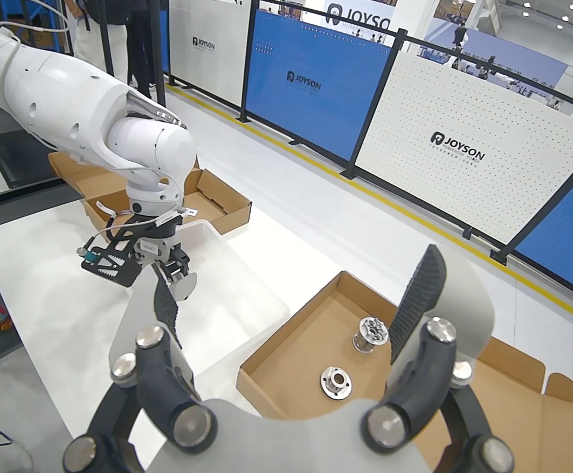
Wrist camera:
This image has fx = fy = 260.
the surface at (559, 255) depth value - 4.9 feet
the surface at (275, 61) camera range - 7.5 feet
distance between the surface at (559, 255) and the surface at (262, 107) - 8.7 feet
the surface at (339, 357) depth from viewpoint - 1.6 feet
